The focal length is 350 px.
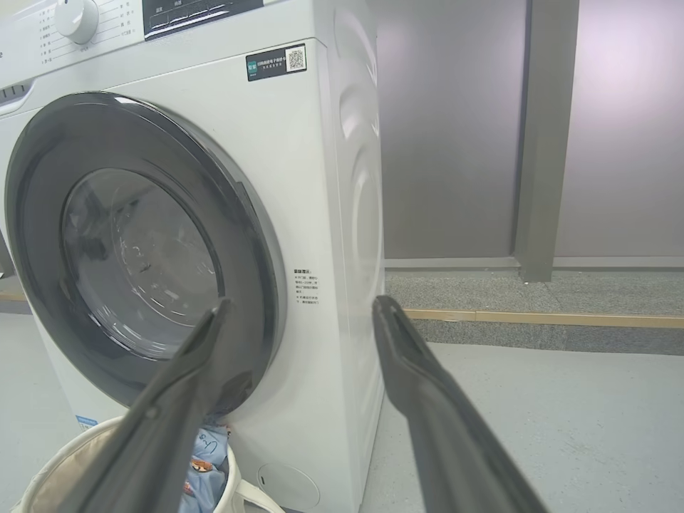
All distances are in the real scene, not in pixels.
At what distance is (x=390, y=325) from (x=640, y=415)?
3.257ft

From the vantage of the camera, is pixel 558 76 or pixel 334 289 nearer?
pixel 334 289

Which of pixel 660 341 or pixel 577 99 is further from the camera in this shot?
pixel 577 99

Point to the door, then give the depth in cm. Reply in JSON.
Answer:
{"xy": [29, 234], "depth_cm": 49.9}

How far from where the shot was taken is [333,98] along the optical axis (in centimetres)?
39.3

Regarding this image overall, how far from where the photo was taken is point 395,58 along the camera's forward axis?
1.227 meters

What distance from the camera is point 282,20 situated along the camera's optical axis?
0.343 meters

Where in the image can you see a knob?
(77, 17)

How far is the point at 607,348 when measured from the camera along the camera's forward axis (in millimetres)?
1011

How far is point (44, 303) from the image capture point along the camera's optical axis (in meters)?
0.534

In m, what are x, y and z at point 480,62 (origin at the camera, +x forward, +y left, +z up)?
(1.191, -0.452, 0.638)

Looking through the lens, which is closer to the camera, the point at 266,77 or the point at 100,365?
the point at 266,77

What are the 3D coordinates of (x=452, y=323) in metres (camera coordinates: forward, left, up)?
(1.094, -0.327, -0.202)

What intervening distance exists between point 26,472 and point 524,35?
1781 millimetres

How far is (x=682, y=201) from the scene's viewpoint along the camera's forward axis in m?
1.139

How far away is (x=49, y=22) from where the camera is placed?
15.90 inches

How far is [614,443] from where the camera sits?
730mm

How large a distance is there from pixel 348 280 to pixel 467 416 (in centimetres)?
41.3

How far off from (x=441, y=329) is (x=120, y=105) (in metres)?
0.997
